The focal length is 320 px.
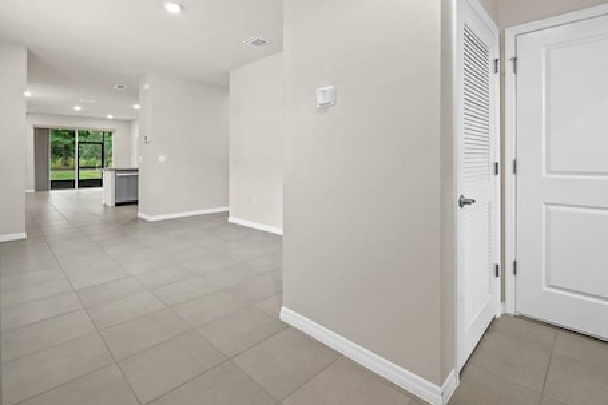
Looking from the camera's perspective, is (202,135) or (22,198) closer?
(22,198)

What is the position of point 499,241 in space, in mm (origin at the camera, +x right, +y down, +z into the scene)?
(1364, 255, 2164)

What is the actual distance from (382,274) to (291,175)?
87cm

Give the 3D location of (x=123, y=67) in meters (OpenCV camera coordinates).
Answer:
(-3.06, -2.36, 5.54)

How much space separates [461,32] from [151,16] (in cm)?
339

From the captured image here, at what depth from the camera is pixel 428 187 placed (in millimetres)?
1423

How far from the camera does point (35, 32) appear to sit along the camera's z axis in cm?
400

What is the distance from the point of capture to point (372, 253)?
1705mm

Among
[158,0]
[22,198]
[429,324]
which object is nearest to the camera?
[429,324]

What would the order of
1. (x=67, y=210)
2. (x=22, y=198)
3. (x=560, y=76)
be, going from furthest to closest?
(x=67, y=210) → (x=22, y=198) → (x=560, y=76)

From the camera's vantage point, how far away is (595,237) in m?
1.86

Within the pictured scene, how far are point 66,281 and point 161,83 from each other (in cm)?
403

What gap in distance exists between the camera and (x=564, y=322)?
2.02 metres

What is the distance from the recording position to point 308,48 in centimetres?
193

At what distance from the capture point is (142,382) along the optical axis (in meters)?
1.73

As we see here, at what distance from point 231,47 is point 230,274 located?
3138 mm

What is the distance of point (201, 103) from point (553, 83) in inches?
237

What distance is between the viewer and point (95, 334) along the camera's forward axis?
2197mm

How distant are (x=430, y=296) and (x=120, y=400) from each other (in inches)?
59.0

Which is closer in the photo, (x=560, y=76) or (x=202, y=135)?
(x=560, y=76)

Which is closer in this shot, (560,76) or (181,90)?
(560,76)

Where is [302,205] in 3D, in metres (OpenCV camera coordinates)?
(0.01, 0.00, 2.08)

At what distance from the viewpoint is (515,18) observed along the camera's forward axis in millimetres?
1972
